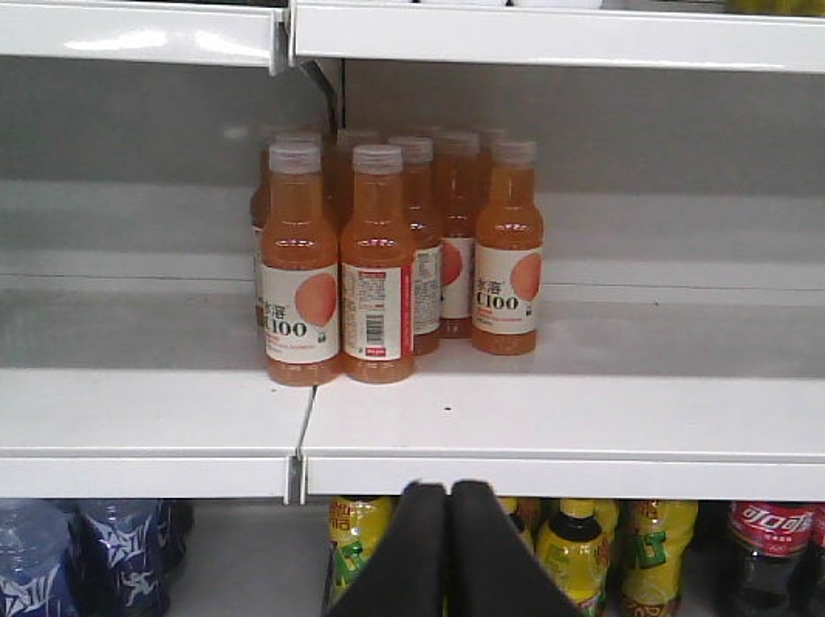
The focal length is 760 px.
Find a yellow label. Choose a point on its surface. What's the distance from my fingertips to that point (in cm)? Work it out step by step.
Where the fingertips would meet: at (444, 538), depth ≈ 12.0 cm
Yellow label: at (658, 524), depth ≈ 75.9 cm
Ahead = object depth - fingertip depth = 75.9 - 12.0 = 63.9 cm
Right of the fingertips ≈ 21.2 cm
Down from the fingertips ≈ 14.6 cm
Total distance = √(ahead² + right² + down²) = √(63.9² + 21.2² + 14.6²) = 68.9 cm
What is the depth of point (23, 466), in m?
0.541
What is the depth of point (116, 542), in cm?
74.1
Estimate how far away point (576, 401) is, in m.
0.650
